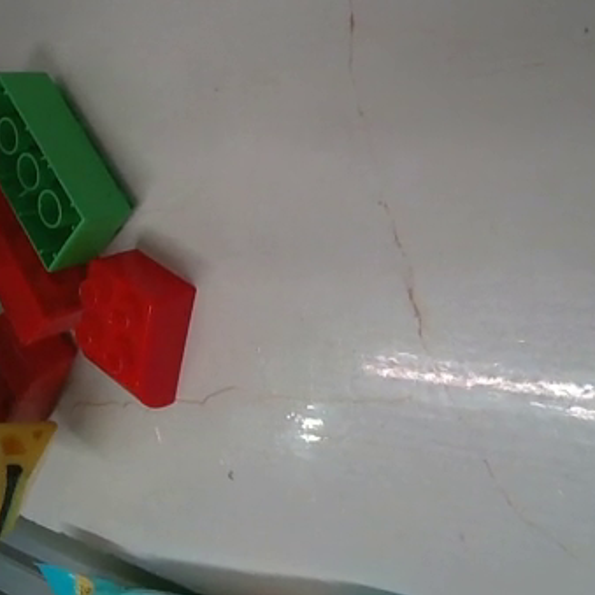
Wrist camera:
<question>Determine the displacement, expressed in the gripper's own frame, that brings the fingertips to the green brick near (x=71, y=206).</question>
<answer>9.1 cm left, 3.0 cm down and 13.5 cm forward</answer>
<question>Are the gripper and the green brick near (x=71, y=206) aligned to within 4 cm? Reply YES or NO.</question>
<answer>NO</answer>
